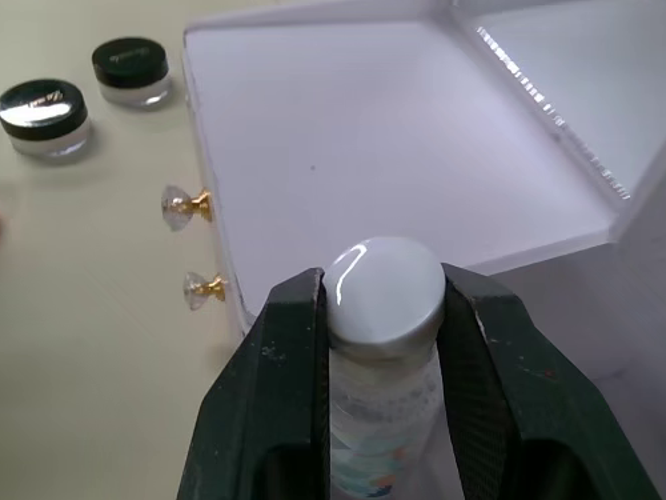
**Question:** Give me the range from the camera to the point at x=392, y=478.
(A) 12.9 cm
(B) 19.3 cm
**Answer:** A

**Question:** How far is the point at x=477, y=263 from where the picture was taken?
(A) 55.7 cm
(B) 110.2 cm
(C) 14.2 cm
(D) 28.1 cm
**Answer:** C

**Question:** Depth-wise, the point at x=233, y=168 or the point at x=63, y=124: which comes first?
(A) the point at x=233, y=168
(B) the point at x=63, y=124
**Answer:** A

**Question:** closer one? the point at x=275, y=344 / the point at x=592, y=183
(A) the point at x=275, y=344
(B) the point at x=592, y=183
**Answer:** A

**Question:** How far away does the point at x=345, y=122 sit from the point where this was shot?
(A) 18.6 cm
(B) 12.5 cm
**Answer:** A

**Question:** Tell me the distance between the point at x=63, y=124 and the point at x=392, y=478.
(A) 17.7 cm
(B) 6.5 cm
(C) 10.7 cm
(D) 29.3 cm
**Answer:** D

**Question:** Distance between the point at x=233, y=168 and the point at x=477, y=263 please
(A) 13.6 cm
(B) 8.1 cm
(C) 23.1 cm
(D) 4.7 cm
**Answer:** B

